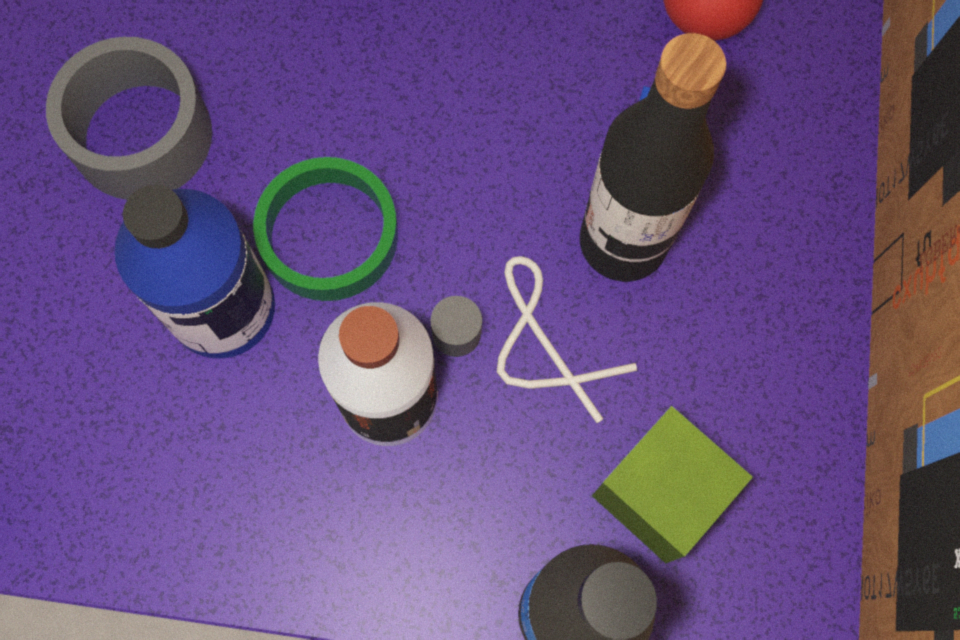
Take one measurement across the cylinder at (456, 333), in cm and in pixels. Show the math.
Real size ≈ 3.8 cm
Opposite edges: (456, 296), (456, 356)
Size in pixels = 356 − 296 = 60 px
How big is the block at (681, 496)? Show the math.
Real size ≈ 6.0 cm
Opposite edges: (630, 451), (712, 523)
Size in pixels = √((712 − 630)² + (523 − 451)²) = 109 px
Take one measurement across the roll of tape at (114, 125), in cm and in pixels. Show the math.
Real size ≈ 9.1 cm
Opposite edges: (63, 150), (195, 87)
Size in pixels = √((195 − 63)² + (150 − 87)²) = 146 px
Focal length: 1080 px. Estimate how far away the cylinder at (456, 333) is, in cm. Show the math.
Depth = focal length × real size / size in pixels = 1080 × 3.8 / 60 = 68.4 cm
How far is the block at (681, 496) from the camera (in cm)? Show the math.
Depth = focal length × real size / size in pixels = 1080 × 6.0 / 109 = 59.4 cm
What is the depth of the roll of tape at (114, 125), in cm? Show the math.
Depth = focal length × real size / size in pixels = 1080 × 9.1 / 146 = 67.3 cm
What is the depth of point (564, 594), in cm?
49.0
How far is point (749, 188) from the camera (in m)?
0.735
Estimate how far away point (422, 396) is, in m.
0.603
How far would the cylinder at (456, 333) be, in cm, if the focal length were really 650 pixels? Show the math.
Depth = focal length × real size / size in pixels = 650 × 3.8 / 60 = 41.2 cm
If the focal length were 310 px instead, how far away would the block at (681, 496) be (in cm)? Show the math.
Depth = focal length × real size / size in pixels = 310 × 6.0 / 109 = 17.1 cm
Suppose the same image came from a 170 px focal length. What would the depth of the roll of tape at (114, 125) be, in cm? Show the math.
Depth = focal length × real size / size in pixels = 170 × 9.1 / 146 = 10.6 cm
